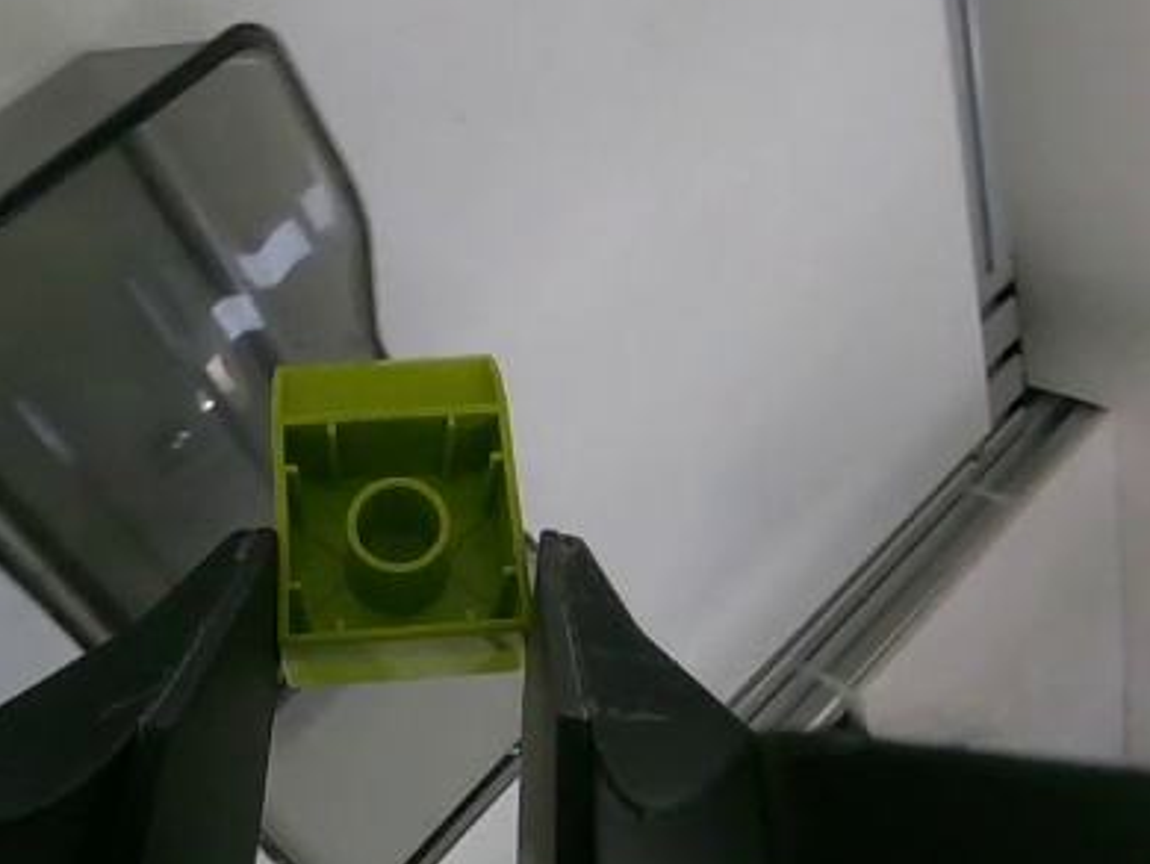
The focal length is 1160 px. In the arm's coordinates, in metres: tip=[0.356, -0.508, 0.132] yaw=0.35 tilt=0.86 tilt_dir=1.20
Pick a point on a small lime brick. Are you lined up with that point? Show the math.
Small lime brick: at (396, 508)
Spot straight below the gripper: (371, 564)
Gap right in the picture ≈ 0.008 m
Gap up in the picture ≈ 0.004 m
Picture right, in the arm's axes = (cos(yaw), sin(yaw)) = (cos(0.35), sin(0.35)) = (0.939, 0.343)
Picture up, in the arm's axes = (-sin(yaw), cos(yaw)) = (-0.343, 0.939)
Move = gap right · picture right + gap up · picture up = 0.008 · (0.939, 0.343) + 0.004 · (-0.343, 0.939) = (0.006, 0.007) m
Target = tip + move = (0.356, -0.508) + (0.006, 0.007) = (0.362, -0.501) m
Distance to move = √(0.006² + 0.007²) = 0.009 m
Lined up (within 0.02 m)? 0.009 < 0.02, so yes
